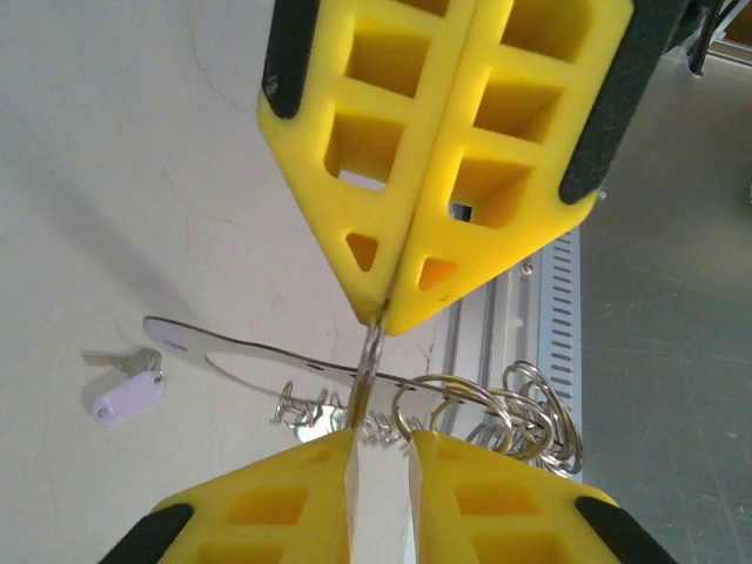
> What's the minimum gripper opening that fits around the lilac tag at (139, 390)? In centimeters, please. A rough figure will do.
My estimate is 2 centimeters.
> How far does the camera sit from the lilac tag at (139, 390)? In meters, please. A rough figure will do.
Roughly 0.32 meters from the viewpoint.
